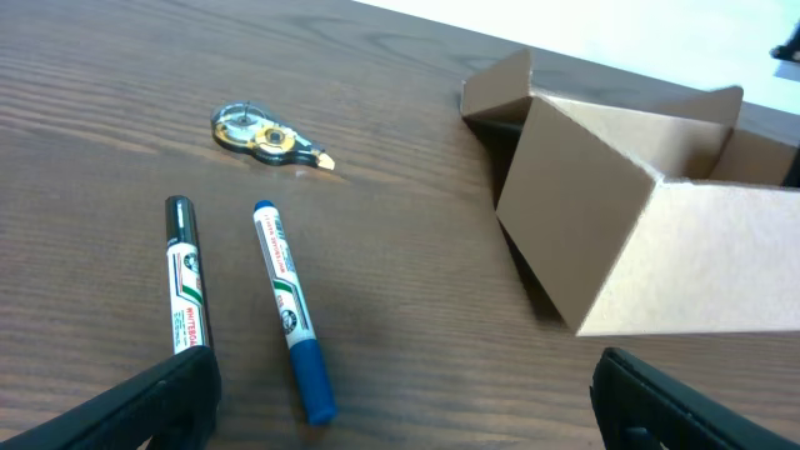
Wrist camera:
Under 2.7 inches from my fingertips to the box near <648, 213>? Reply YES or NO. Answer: NO.
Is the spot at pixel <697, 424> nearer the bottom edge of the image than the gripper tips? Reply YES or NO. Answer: YES.
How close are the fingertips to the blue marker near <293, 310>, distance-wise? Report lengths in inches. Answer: 5.3
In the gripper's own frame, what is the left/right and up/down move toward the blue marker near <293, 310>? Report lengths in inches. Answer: left by 2.3 / down by 2.5
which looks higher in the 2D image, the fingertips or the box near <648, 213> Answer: The box near <648, 213>.
